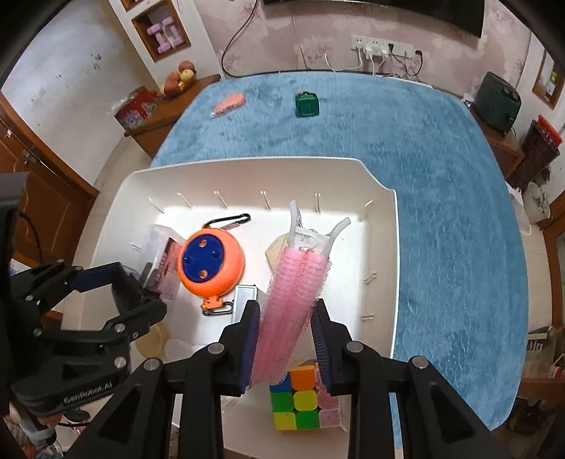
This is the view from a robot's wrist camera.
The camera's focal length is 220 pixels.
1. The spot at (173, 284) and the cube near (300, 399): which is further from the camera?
spot at (173, 284)
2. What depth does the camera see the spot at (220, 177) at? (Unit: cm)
22.3
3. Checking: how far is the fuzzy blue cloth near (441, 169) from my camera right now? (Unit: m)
0.250
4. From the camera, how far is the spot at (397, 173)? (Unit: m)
0.258
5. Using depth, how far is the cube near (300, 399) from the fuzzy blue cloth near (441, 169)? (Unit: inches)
13.1
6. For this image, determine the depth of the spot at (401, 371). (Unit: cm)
6.1
